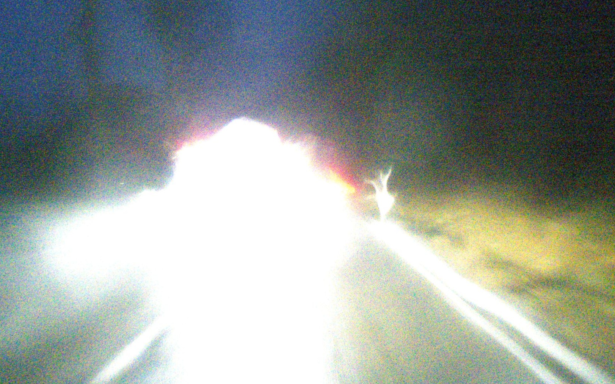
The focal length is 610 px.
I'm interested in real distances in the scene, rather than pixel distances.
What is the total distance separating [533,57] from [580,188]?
37.3 ft

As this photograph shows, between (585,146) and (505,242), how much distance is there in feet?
14.2

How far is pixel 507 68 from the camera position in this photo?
3357 cm

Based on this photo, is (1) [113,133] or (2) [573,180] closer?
(2) [573,180]

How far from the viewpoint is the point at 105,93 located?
86.4 ft

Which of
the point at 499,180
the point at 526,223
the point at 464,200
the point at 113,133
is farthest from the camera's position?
the point at 113,133

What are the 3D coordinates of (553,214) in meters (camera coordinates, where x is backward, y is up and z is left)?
(-11.38, -0.40, -4.62)

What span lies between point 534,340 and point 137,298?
4.69 m

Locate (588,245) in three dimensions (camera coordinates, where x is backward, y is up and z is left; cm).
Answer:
(-903, -76, -419)

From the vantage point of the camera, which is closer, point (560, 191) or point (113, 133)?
point (560, 191)

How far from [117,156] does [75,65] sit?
466 centimetres

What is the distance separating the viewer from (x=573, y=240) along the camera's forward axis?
9635 millimetres

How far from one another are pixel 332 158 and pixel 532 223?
15.3 m

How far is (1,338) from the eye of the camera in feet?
19.1

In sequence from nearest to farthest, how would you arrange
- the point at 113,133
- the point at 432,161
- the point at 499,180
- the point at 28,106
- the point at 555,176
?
1. the point at 555,176
2. the point at 499,180
3. the point at 28,106
4. the point at 113,133
5. the point at 432,161

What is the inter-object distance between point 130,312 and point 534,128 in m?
16.6

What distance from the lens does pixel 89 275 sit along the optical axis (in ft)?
31.3

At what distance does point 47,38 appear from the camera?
917 inches

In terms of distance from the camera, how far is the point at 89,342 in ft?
19.3

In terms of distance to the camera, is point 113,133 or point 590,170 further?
point 113,133

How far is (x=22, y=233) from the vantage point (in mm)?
16463

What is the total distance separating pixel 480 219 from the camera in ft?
48.9

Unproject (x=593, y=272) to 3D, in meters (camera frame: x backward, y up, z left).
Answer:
(-8.01, -1.02, -3.80)
